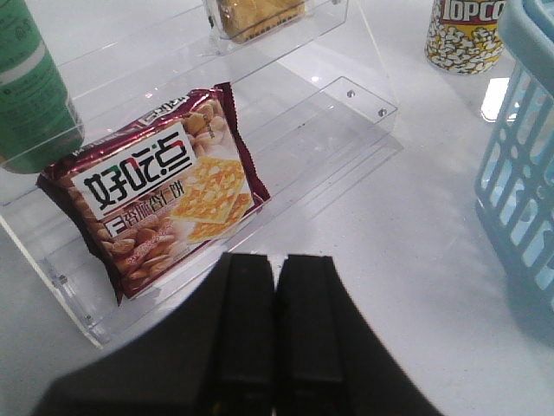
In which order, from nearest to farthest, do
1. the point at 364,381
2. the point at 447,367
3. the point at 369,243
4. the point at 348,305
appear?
1. the point at 364,381
2. the point at 348,305
3. the point at 447,367
4. the point at 369,243

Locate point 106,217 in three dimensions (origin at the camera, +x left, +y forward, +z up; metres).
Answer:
(0.114, 0.285, -0.019)

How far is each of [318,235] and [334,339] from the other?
30.1 cm

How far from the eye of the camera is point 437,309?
13.15 inches

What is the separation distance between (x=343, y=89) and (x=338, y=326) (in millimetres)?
455

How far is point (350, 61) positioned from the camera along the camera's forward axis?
55.1 centimetres

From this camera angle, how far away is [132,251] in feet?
1.014

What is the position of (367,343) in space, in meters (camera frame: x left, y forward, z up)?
(-0.017, 0.081, -0.029)

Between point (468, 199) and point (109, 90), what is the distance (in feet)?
1.381

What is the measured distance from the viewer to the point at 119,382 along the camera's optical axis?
6.5cm

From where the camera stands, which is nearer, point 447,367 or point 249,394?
point 249,394

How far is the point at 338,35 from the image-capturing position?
0.589 m

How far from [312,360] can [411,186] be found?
1.188 feet

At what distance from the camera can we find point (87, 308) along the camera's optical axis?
33.9cm

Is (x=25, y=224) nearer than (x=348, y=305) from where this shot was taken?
No

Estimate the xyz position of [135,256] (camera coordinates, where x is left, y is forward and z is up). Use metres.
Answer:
(0.104, 0.312, -0.049)

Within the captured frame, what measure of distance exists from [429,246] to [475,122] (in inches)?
6.97

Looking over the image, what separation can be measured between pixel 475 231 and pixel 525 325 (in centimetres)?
8.6

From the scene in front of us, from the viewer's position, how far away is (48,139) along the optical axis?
281 millimetres

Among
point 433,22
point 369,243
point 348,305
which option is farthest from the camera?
point 433,22

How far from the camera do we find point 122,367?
2.67 inches

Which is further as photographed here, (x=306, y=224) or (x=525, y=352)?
(x=306, y=224)

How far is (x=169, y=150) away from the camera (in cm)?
29.8
